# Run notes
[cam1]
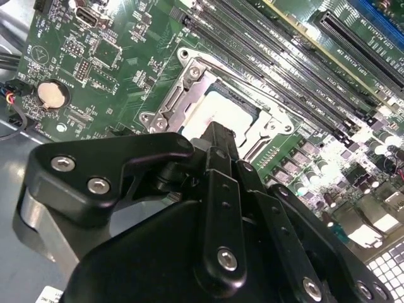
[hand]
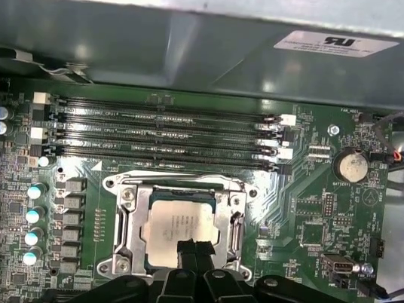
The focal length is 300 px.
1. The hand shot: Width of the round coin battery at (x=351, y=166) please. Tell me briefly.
Roughly 2.4 centimetres.
